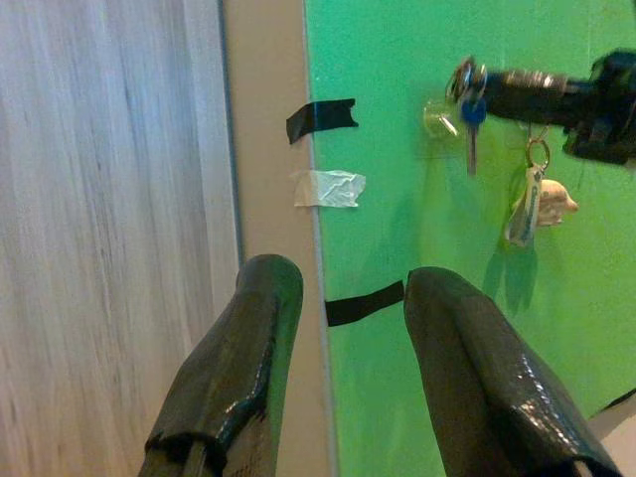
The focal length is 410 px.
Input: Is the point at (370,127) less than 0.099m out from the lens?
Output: No.
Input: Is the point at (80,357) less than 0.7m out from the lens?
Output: Yes.
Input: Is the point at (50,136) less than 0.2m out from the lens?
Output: No.
